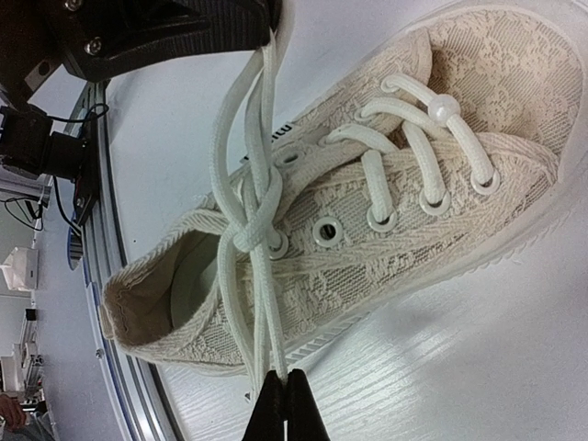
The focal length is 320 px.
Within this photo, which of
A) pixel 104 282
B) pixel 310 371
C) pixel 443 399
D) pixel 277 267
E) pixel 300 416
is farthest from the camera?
pixel 104 282

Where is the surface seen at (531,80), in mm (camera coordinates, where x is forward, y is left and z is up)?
(74, -79, 46)

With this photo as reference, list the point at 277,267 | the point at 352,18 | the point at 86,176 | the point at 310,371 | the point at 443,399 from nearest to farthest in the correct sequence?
the point at 277,267 < the point at 443,399 < the point at 310,371 < the point at 352,18 < the point at 86,176

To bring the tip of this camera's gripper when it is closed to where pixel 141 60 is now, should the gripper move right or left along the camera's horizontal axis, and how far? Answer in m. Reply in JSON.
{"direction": "left", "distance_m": 0.053}

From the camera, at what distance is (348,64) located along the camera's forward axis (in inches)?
6.71

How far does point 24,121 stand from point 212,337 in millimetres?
398

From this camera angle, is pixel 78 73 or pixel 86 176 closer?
pixel 78 73

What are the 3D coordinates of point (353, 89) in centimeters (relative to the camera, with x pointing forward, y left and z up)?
(10.7, -2.4, 4.8)

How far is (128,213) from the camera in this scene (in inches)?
12.23

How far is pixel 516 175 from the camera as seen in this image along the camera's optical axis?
2.76 inches

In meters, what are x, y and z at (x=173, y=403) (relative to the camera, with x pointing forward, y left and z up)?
(0.219, 0.094, -0.149)

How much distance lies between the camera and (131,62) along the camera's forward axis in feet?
0.306

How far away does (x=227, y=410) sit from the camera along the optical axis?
0.183 metres

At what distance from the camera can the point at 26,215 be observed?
0.583m

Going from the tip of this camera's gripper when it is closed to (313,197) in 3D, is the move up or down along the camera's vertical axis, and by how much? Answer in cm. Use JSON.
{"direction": "up", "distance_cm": 5.8}

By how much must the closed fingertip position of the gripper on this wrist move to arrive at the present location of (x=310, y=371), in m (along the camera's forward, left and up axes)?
(0.059, -0.010, -0.027)

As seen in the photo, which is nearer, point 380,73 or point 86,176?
point 380,73

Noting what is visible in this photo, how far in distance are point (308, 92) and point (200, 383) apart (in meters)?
0.211

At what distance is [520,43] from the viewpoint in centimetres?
7.3

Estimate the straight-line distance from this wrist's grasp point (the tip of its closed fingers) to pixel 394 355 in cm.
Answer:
5.9

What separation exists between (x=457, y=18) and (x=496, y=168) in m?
0.058

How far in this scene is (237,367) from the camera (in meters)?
0.107

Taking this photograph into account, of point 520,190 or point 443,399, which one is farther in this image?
point 443,399

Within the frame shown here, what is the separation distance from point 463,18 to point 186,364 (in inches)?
6.41

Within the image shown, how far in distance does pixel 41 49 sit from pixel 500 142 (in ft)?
0.525

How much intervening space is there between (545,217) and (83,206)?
0.448 meters

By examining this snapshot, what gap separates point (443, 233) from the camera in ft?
0.260
